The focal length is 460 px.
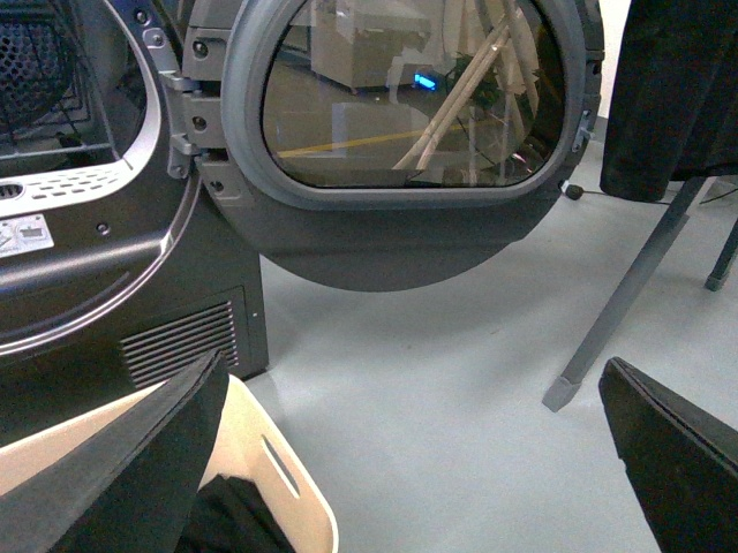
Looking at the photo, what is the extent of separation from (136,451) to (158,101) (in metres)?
0.496

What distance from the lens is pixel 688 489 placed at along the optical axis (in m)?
0.076

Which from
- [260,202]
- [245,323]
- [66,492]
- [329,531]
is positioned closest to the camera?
[66,492]

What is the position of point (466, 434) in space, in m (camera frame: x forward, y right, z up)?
(0.721, 0.154, -0.238)

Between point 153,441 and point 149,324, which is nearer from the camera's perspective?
point 153,441

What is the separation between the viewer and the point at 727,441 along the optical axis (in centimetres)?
7.3

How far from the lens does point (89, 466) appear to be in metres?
0.065

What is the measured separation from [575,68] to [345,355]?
0.591 m

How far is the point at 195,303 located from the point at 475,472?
467 millimetres

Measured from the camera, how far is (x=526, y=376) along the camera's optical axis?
84.9 centimetres

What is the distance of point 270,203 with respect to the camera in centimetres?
51.5

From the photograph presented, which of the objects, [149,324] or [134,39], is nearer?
[134,39]

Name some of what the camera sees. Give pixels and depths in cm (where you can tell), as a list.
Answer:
- beige hamper (283, 478)
- vent grille (186, 341): 66.3 cm

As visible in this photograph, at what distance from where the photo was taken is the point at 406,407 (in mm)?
766

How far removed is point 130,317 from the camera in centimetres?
60.0

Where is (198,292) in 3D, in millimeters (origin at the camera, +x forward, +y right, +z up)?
(641, -237, -12)

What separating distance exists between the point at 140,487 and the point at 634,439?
8.8cm

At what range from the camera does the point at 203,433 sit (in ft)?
0.291
